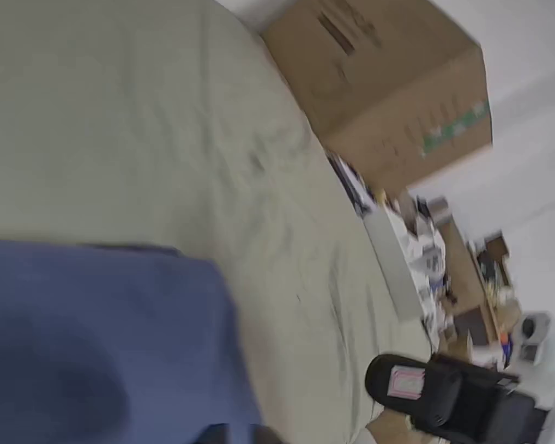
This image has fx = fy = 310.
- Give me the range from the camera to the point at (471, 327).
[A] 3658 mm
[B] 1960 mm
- B
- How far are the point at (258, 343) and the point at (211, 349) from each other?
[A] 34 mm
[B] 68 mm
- B
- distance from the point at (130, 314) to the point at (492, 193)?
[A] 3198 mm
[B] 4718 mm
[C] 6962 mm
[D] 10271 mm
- A
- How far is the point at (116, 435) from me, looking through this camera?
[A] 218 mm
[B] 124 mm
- B
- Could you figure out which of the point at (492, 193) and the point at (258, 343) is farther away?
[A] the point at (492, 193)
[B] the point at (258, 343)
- A
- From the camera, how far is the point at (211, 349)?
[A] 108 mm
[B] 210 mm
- B
